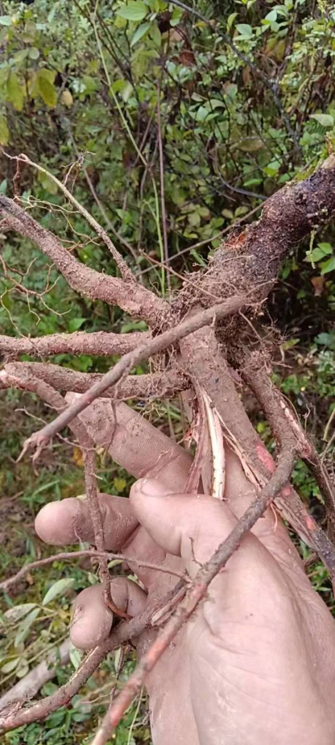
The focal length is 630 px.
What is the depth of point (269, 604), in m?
0.272
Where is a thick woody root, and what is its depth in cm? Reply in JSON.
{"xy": [133, 361], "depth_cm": 29.7}
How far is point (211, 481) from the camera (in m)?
0.347
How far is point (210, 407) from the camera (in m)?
0.365
